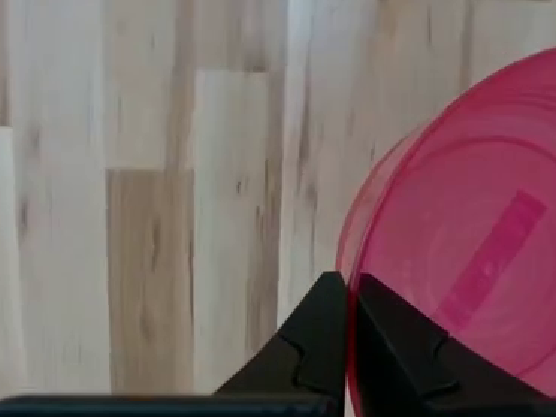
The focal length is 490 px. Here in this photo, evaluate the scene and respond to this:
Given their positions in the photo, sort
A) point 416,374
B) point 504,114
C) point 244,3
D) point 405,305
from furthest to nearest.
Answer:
point 244,3 > point 504,114 > point 405,305 > point 416,374

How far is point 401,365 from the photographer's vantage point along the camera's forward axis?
6.5 cm

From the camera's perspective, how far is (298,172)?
248mm

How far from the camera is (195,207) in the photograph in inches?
9.79

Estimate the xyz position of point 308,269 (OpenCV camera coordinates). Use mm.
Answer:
(16, 32, 255)

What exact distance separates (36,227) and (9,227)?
1.3cm

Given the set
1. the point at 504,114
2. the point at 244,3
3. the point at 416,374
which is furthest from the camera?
the point at 244,3

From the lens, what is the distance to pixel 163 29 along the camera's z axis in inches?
9.33

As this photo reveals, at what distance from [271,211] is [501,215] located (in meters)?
0.131

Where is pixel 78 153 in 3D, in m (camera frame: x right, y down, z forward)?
(-0.098, -0.027, 0.244)

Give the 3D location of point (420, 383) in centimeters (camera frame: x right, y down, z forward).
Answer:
(1.8, 2.2, 6.0)

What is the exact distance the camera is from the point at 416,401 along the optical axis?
5.9 cm

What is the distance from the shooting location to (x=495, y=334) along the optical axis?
142mm

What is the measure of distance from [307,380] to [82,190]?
0.213m

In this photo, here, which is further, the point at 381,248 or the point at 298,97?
the point at 298,97

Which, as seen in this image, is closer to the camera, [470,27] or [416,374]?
[416,374]

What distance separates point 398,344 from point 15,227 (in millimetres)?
232

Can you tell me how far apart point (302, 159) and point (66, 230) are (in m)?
0.124

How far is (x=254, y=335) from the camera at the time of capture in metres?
0.259

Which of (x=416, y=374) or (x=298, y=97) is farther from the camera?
(x=298, y=97)

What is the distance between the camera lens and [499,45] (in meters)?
0.242

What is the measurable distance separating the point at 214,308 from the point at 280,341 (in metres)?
0.190

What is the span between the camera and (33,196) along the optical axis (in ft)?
0.807
